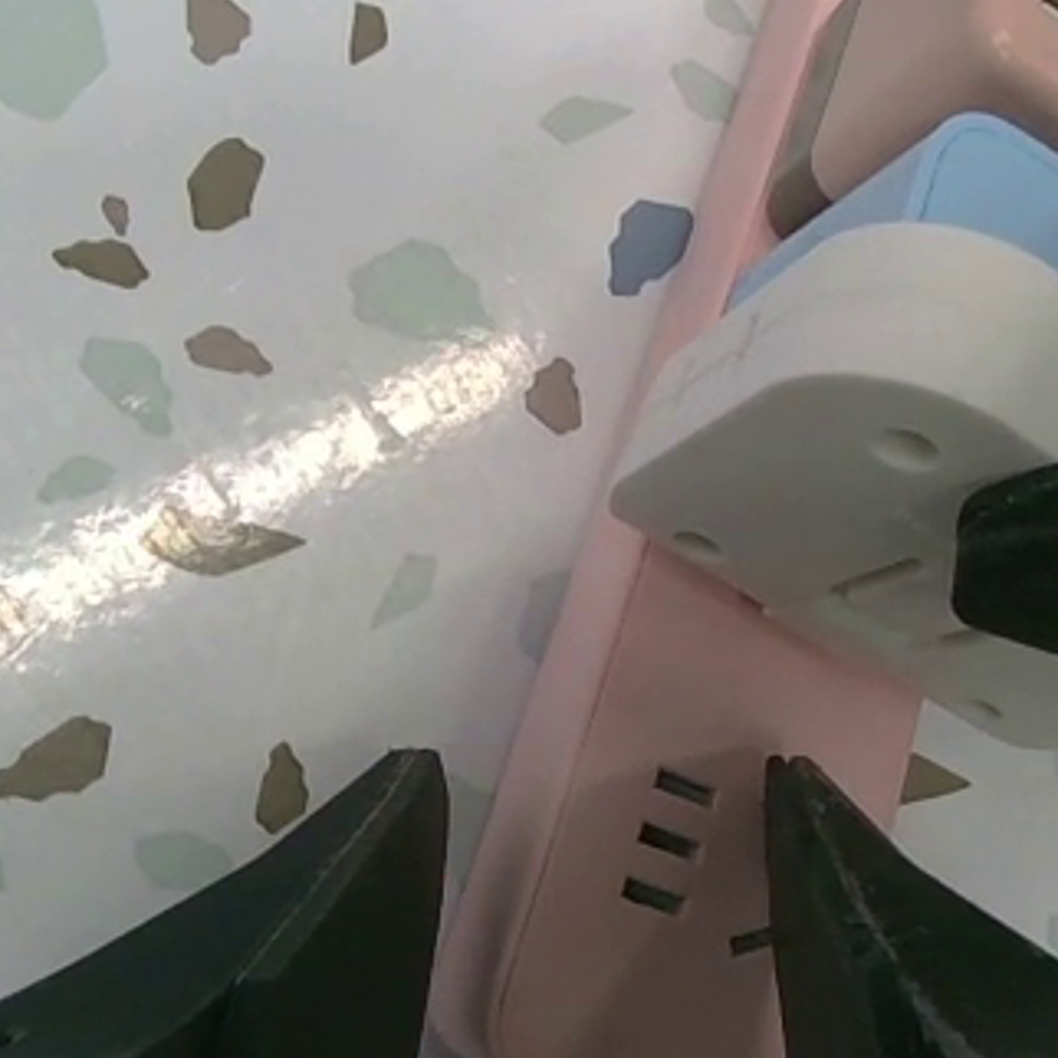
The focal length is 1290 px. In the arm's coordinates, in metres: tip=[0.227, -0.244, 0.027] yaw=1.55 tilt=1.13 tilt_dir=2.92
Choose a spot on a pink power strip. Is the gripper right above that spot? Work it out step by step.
Pink power strip: pixel (609, 967)
Where the gripper would land: (601, 780)
Offset right in the picture ≈ -0.001 m
Offset up in the picture ≈ -0.021 m
Picture right, in the arm's axes = (cos(yaw), sin(yaw)) = (cos(1.55), sin(1.55)) = (0.021, 1.000)
Picture up, in the arm's axes = (-sin(yaw), cos(yaw)) = (-1.000, 0.021)
Move = offset right × picture right + offset up × picture up = -0.001 × (0.021, 1.000) + (-0.021) × (-1.000, 0.021) = (0.021, -0.001) m
Target = tip + move = (0.227, -0.244) + (0.021, -0.001) = (0.248, -0.245) m
Distance to move = √(0.021² + (-0.001)²) = 0.021 m
Lined up (within 0.02 m)? 0.021 ≥ 0.02, so no
